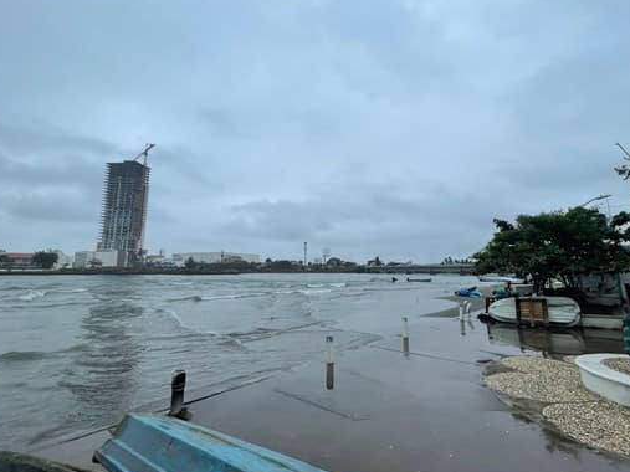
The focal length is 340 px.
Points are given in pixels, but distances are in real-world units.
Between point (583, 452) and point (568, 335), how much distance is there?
923 centimetres

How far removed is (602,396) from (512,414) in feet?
5.23

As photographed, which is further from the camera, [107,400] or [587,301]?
[587,301]

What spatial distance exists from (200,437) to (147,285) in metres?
63.5

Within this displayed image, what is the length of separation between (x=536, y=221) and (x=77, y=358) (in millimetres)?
17195

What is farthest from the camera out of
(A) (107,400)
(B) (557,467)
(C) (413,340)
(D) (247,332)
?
(D) (247,332)

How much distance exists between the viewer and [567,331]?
40.1 ft

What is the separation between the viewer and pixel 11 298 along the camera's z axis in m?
32.7

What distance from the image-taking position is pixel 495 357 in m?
8.98

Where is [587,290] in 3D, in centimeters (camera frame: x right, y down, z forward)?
(1470, 292, 1825)

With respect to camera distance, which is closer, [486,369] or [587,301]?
[486,369]

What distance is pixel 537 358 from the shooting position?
8436 millimetres

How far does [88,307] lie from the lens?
25848mm

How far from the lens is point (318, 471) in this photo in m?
2.83

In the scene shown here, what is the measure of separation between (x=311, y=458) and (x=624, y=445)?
3644 mm

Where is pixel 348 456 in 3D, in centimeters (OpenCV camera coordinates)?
(40, 258, 414)

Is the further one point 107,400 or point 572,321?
point 572,321

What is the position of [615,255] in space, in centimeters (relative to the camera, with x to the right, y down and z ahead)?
(1135, 73, 1266)

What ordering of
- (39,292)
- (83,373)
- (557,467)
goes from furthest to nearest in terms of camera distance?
(39,292) → (83,373) → (557,467)

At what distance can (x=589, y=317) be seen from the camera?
12.4 metres

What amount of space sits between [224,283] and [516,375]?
63.8m

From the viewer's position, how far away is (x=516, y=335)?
38.8 ft

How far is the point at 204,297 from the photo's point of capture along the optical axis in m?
35.2
